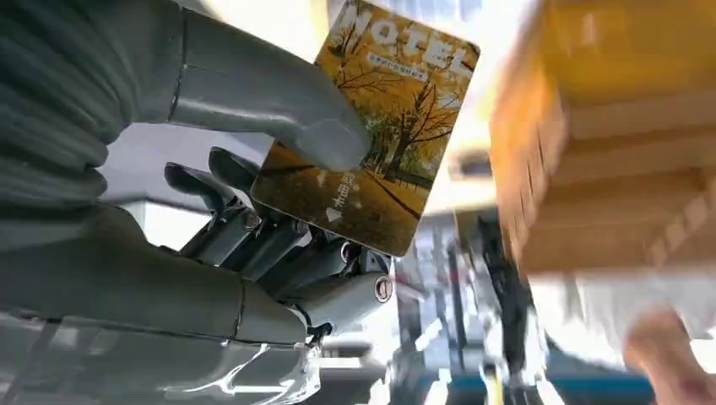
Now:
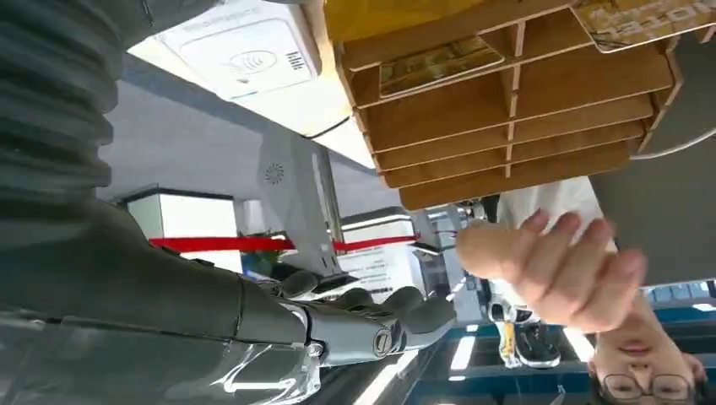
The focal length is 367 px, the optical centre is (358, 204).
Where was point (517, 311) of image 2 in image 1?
[507, 371]
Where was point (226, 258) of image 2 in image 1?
hidden
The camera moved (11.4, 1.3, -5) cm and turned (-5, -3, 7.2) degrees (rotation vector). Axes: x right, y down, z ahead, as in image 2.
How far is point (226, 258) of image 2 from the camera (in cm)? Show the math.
Match in image 1: hidden, so can't triangulate
Estimated depth ≈ 362.9 cm
